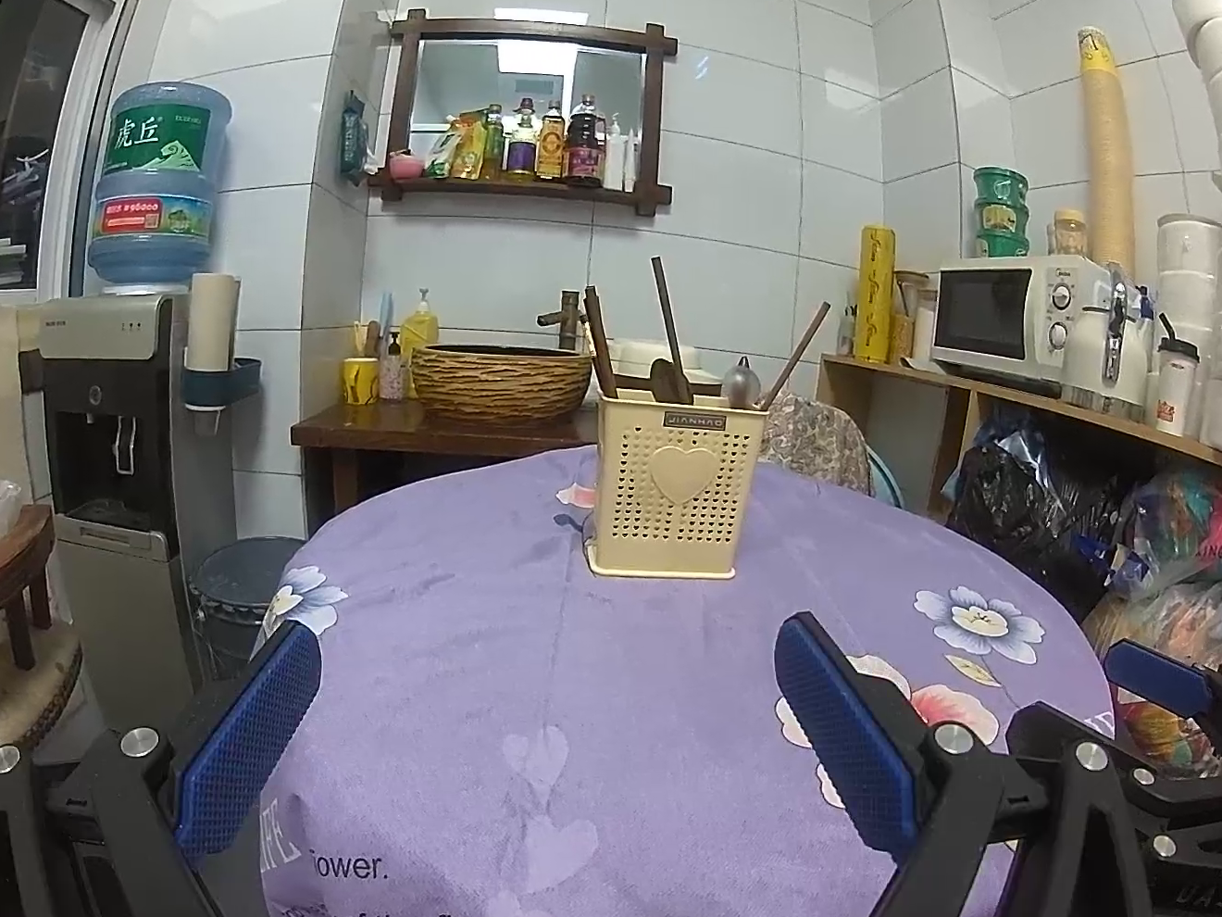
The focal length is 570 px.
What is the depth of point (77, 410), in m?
0.76
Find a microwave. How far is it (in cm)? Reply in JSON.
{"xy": [1006, 312], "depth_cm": 83.8}
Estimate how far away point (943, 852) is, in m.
0.04
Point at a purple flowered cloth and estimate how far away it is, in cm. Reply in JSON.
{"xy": [548, 788], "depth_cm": 24.5}
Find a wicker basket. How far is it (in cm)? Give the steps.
Position in the image: (461, 379)
Edge pixels: (497, 421), (502, 347)
Span in the image = sqrt((502 - 497)^2 + (421 - 347)^2) = 74 px
Actual span ≈ 14.3 cm
Distance = focal length * actual span / span in the image = 570 * 14.3 / 74 = 110.1 cm
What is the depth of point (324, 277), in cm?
112.3
